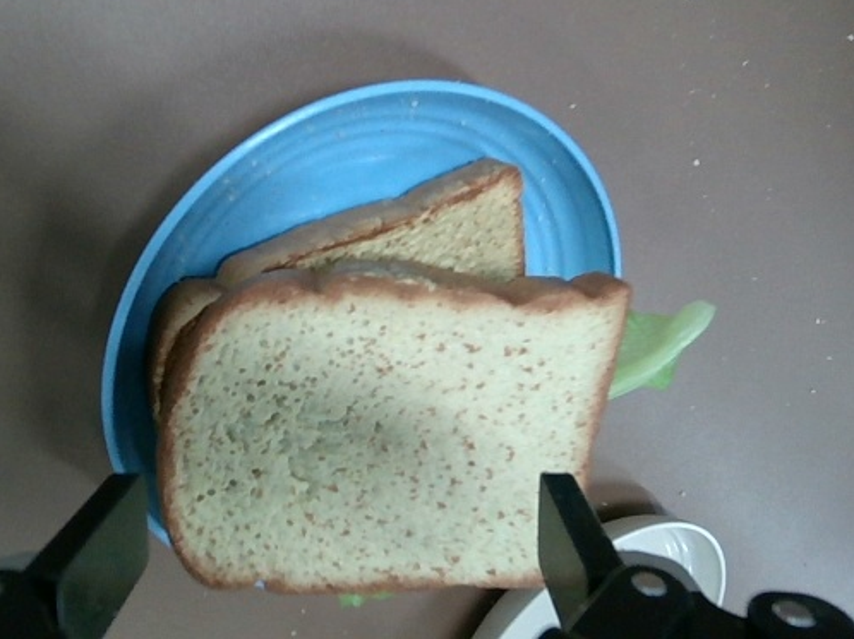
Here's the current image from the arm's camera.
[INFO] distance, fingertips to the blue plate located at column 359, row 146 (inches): 4.3
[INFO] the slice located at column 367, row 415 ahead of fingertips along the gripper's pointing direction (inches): 1.6
